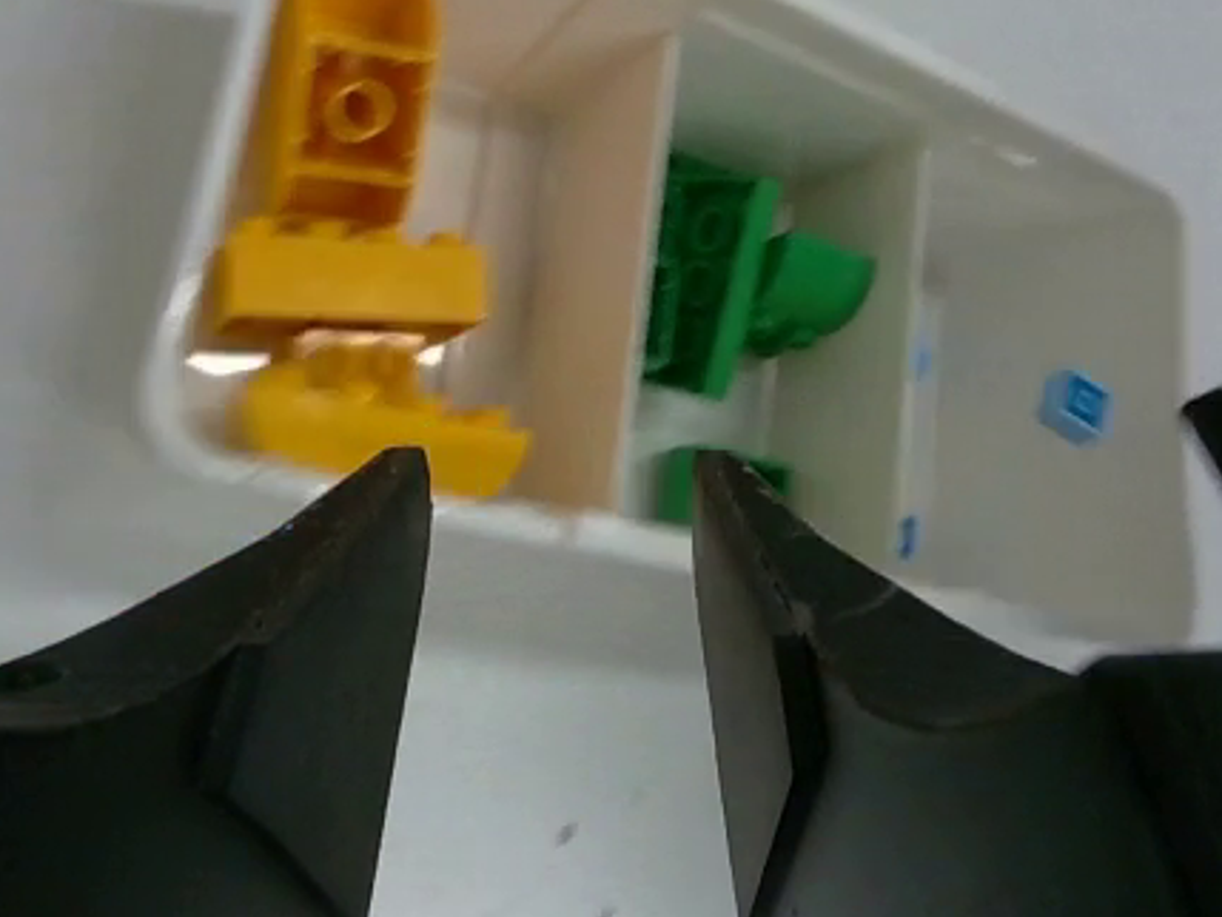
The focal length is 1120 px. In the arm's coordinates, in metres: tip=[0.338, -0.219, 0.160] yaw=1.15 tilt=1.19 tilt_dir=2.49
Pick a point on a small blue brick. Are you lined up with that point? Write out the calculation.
Small blue brick: at (1078, 405)
Spot straight below the gripper: (289, 546)
Gap right in the picture ~ 0.228 m
Gap up in the picture ~ 0.045 m
Picture right, in the arm's axes = (cos(yaw), sin(yaw)) = (cos(1.15), sin(1.15)) = (0.408, 0.913)
Picture up, in the arm's axes = (-sin(yaw), cos(yaw)) = (-0.913, 0.408)
Move = gap right * picture right + gap up * picture up = 0.228 * (0.408, 0.913) + 0.045 * (-0.913, 0.408) = (0.052, 0.227) m
Target = tip + move = (0.338, -0.219) + (0.052, 0.227) = (0.390, 0.008) m
Distance to move = sqrt(0.052**2 + 0.227**2) = 0.233 m
Lined up (within 0.02 m)? 0.233 >= 0.02, so no
